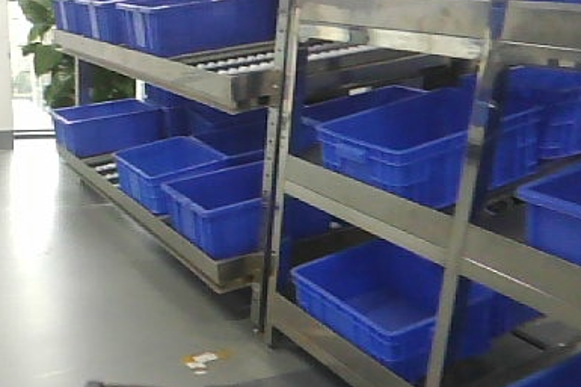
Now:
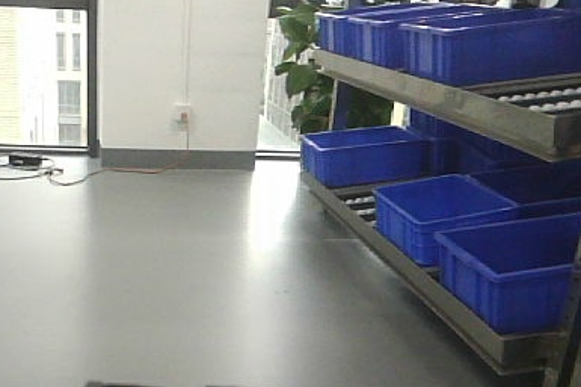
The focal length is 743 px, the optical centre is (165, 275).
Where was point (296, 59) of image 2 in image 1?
[41, 40]
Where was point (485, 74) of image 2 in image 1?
[186, 46]
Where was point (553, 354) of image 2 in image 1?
[255, 271]
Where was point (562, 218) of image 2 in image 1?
[259, 163]
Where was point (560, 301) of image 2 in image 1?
[258, 228]
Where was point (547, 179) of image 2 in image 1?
[253, 135]
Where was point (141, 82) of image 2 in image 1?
out of view
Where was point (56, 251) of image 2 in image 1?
out of view
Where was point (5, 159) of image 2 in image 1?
out of view
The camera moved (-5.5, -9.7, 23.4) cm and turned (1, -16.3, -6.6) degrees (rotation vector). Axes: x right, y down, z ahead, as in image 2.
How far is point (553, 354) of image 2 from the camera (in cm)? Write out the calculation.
In image 1: (255, 271)
Lens distortion: too large to triangulate
Estimated depth ≈ 178.0 cm
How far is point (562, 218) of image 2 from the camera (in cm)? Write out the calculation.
In image 1: (259, 163)
Lens distortion: too large to triangulate
Estimated depth ≈ 207.7 cm
